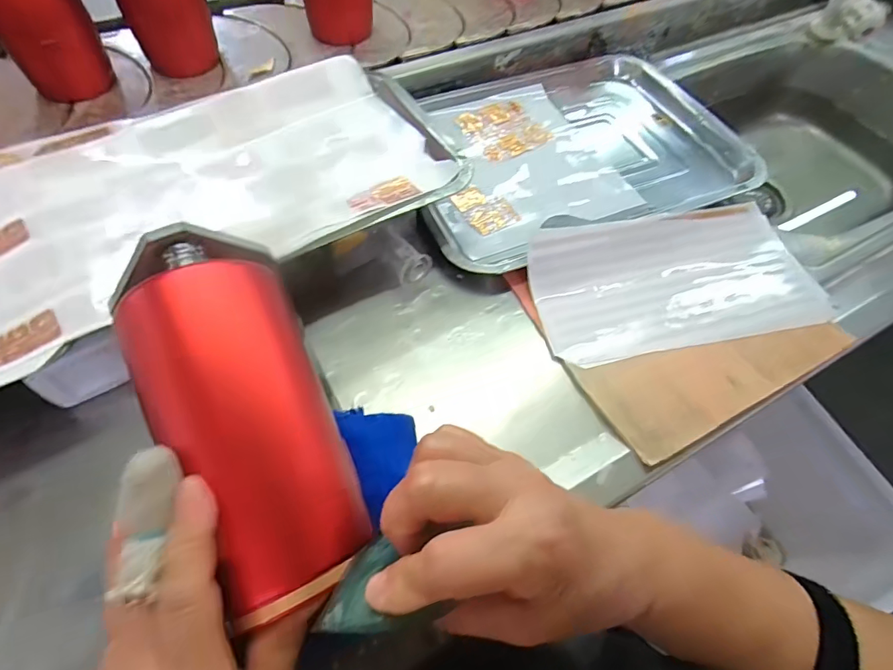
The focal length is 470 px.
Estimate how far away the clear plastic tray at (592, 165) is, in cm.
50.5
